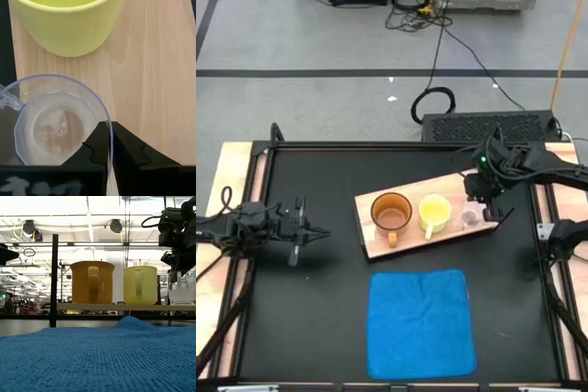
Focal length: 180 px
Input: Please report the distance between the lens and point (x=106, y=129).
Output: approximately 3.6 in
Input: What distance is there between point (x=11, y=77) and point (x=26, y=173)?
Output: approximately 8.5 in
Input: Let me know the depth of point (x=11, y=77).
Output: approximately 8.7 in
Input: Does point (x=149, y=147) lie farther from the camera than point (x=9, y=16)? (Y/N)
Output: N
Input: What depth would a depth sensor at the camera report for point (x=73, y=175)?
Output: approximately 1.3 in
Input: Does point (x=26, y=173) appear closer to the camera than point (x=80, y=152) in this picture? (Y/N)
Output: Y
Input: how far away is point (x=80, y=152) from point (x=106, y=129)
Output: approximately 1.1 in
